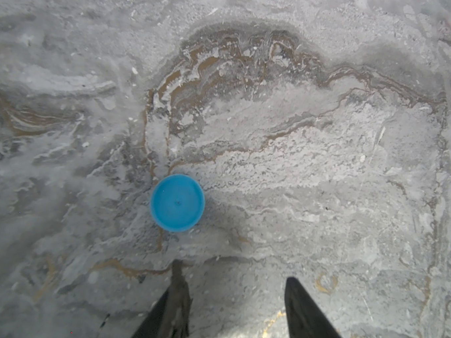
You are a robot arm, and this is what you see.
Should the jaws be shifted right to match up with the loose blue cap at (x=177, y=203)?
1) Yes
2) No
2

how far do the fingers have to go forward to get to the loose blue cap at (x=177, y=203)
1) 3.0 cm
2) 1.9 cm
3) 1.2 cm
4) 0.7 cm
1

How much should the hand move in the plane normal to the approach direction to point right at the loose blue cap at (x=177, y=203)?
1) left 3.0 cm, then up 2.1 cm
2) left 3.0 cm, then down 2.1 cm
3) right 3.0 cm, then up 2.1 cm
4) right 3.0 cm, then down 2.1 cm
1

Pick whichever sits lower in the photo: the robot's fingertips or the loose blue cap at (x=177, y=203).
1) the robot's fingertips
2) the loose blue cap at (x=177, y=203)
1

